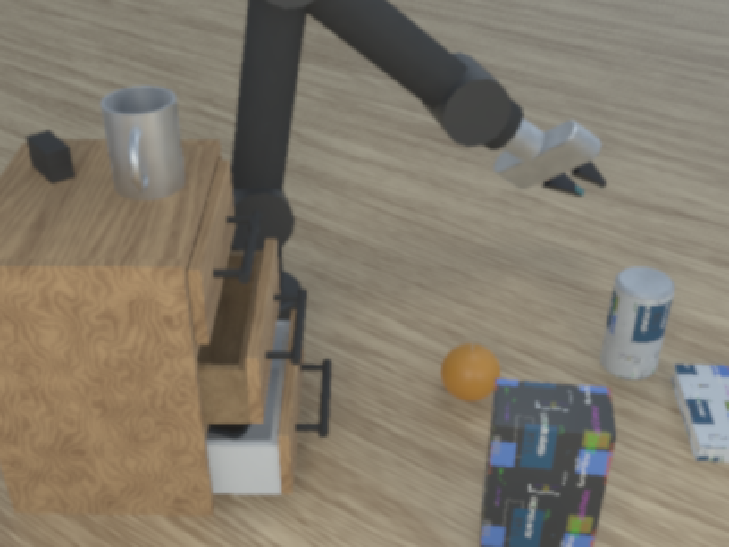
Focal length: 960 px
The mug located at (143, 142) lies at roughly 0.873 m from the camera.
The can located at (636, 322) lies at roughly 1.106 m from the camera.
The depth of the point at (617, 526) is 0.956 m.
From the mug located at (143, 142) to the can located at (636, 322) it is 0.586 m.
